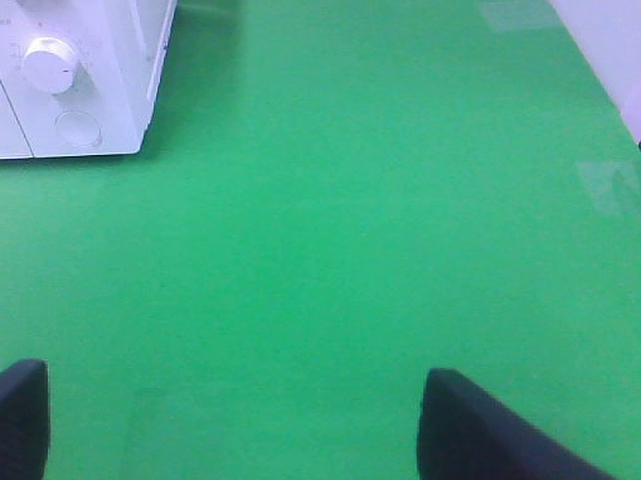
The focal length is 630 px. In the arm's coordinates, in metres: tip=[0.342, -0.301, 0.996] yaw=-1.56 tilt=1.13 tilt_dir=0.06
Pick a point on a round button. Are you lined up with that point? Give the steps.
Round button: at (51, 62)
Where the gripper would land if lowered straight down: below the picture
Offset right in the picture ≈ -0.136 m
Offset up in the picture ≈ 0.336 m
Picture right, in the arm's axes = (cos(yaw), sin(yaw)) = (cos(-1.56), sin(-1.56)) = (0.011, -1.000)
Picture up, in the arm's axes = (-sin(yaw), cos(yaw)) = (1.000, 0.011)
Move = offset right × picture right + offset up × picture up = -0.136 × (0.011, -1.000) + 0.336 × (1.000, 0.011) = (0.335, 0.140) m
Target = tip + move = (0.342, -0.301) + (0.335, 0.140) = (0.677, -0.161) m
Length of the move = √(0.335² + 0.140²) = 0.363 m
Lined up (within 0.02 m)? 0.363 ≥ 0.02, so no
